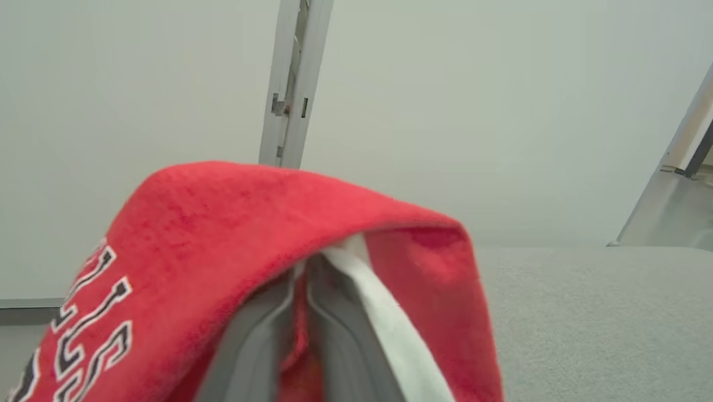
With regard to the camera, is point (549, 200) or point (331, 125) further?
point (549, 200)

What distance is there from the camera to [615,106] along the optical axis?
986mm

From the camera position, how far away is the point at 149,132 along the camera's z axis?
2.027 feet

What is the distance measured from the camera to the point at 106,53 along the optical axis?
1.785ft

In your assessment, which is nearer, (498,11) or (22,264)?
(22,264)

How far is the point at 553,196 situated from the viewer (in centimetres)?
104.7

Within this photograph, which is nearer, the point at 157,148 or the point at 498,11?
the point at 157,148

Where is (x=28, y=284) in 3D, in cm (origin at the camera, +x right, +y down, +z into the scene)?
(-58.3, 15.1, 63.5)

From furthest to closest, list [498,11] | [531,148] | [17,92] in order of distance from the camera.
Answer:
[531,148] > [498,11] > [17,92]

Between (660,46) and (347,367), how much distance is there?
1.148 m

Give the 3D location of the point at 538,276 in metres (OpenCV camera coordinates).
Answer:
(0.237, 0.100, 0.581)

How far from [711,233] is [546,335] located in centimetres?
263.6

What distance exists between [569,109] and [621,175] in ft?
0.960

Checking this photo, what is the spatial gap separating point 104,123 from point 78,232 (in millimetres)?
203

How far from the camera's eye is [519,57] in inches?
32.63

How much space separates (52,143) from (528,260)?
2.415 feet

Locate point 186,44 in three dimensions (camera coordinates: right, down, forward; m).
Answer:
(-0.257, -0.239, 0.587)

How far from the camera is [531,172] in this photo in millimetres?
982

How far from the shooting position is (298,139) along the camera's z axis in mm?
733

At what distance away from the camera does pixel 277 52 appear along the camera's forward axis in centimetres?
65.2

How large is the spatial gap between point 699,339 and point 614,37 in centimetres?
62.1

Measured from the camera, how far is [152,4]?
544mm

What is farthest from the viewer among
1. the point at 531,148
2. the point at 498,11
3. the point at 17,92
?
the point at 531,148
